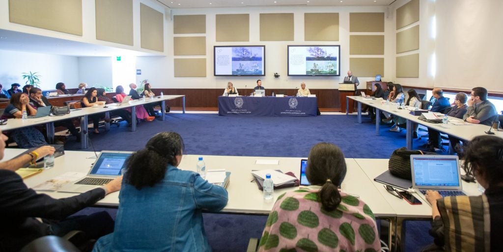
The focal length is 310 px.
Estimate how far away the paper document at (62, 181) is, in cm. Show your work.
Edge pixels: (37, 191), (85, 172)
Physical size across the view ≈ 34.7 cm
Size in the image = √((85 - 37)² + (191 - 172)²) = 52 px
Depth = focal length · physical size / size in the image = 310 · 34.7 / 52 = 206.9 cm
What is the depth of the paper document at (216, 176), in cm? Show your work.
Edge pixels: (205, 176), (226, 176)
Physical size across the view ≈ 14.3 cm
Size in the image = 226 - 205 = 21 px
Depth = focal length · physical size / size in the image = 310 · 14.3 / 21 = 211.1 cm
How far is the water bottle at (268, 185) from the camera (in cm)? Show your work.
Edge pixels: (268, 173), (268, 202)
Physical size across the view ≈ 17.2 cm
Size in the image = 202 - 173 = 29 px
Depth = focal length · physical size / size in the image = 310 · 17.2 / 29 = 183.9 cm
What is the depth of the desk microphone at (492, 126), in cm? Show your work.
Edge pixels: (498, 114), (485, 133)
Physical size across the view ≈ 26.2 cm
Size in the image = √((498 - 485)² + (133 - 114)²) = 23 px
Depth = focal length · physical size / size in the image = 310 · 26.2 / 23 = 353.1 cm
